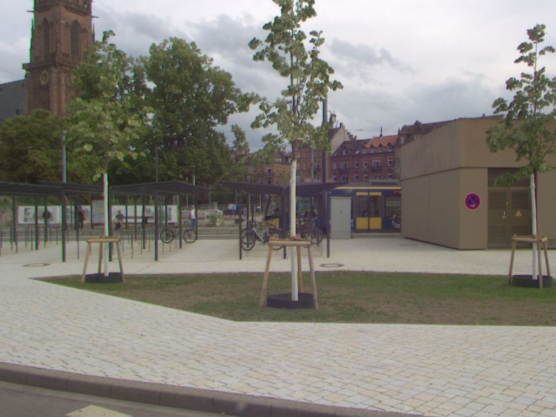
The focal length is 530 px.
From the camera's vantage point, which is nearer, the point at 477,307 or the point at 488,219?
the point at 477,307

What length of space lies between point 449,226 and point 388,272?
6134 millimetres

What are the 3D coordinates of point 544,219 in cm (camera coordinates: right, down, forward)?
(958, 39, 1841)

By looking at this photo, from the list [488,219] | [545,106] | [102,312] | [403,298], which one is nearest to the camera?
[102,312]

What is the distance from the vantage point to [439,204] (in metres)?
20.9

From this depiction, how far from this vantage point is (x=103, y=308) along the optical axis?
8.72 metres

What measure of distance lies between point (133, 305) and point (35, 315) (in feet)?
4.86

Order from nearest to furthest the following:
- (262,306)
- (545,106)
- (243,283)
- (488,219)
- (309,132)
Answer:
(262,306), (309,132), (545,106), (243,283), (488,219)

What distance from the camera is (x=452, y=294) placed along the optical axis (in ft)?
36.2

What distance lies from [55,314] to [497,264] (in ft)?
40.0

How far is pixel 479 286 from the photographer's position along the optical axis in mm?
12236

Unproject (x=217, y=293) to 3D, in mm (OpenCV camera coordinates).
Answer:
(-1311, 1802, 11745)

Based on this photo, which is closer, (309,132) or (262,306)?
(262,306)

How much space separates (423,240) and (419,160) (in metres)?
3.57

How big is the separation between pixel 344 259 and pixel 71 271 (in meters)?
8.28

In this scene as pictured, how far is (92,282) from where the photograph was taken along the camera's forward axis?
42.7 feet

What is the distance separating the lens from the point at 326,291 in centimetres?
1181

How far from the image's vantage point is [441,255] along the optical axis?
57.7 feet

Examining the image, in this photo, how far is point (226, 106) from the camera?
6300 centimetres

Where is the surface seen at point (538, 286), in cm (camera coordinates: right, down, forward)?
(580, 169, 1141)

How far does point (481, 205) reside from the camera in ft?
60.4

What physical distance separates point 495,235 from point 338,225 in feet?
31.3
